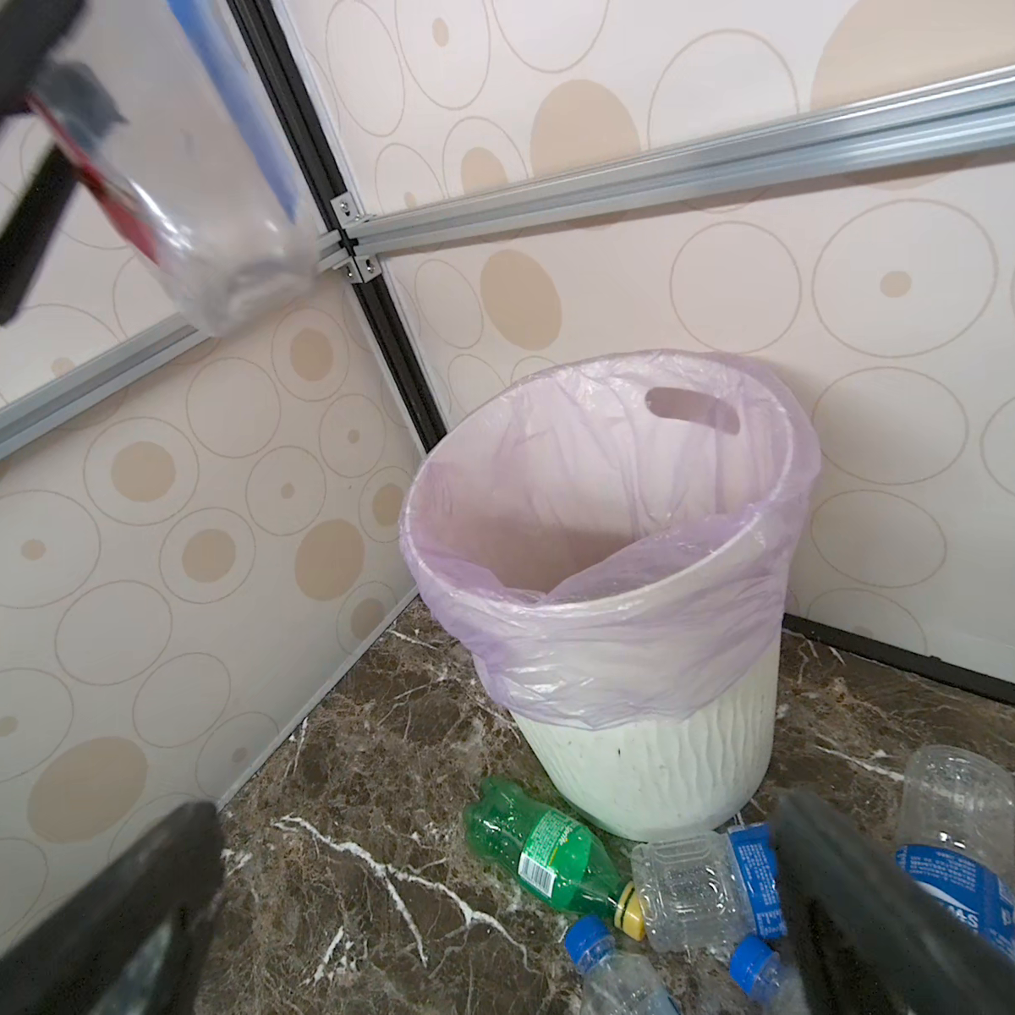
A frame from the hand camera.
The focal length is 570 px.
Query: After turning the image a quarter turn clockwise, would the blue-capped bottle at [957, 815] sit below or above the green plastic bottle at [523, 836]?
Result: below
Query: Putting the green plastic bottle at [523, 836] into the spot the blue-capped bottle at [957, 815] currently occupies means moving it which way in the image, right or left?
Result: right
